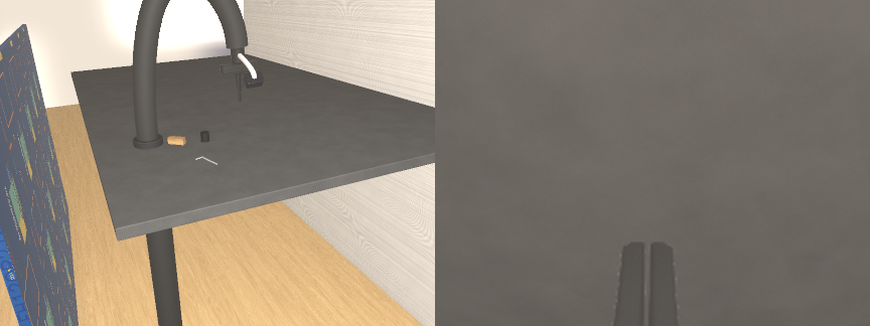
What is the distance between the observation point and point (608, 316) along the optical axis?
371 millimetres

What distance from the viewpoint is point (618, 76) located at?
0.231 m

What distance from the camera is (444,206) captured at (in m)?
0.299

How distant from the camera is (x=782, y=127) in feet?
0.809

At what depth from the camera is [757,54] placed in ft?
0.721

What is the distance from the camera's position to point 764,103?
0.779 feet
